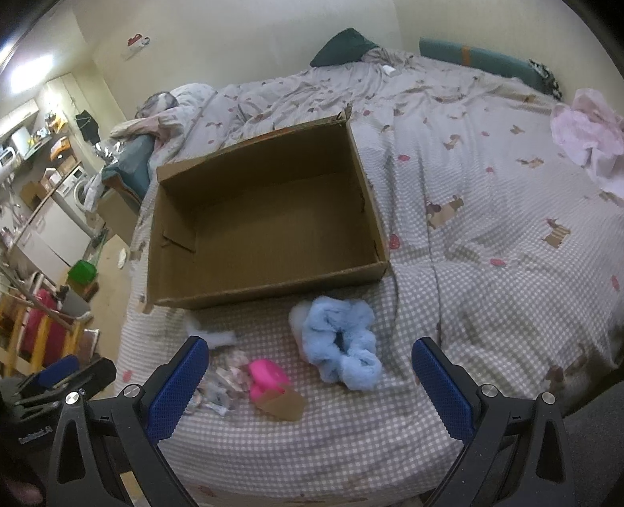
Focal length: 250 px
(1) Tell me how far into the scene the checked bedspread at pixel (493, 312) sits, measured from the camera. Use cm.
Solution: ~20 centimetres.
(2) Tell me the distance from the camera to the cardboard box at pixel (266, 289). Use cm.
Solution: ~23 centimetres.
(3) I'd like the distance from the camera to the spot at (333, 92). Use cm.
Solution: ~90 centimetres.
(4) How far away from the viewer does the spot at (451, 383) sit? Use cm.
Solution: ~7 centimetres.
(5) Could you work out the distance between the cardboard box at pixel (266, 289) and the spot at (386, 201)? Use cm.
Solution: ~23 centimetres.
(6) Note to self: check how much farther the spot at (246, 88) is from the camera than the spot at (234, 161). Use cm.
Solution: ~76 centimetres.
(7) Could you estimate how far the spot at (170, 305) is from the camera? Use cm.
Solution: ~27 centimetres.
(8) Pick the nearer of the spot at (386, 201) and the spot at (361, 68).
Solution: The spot at (386, 201).
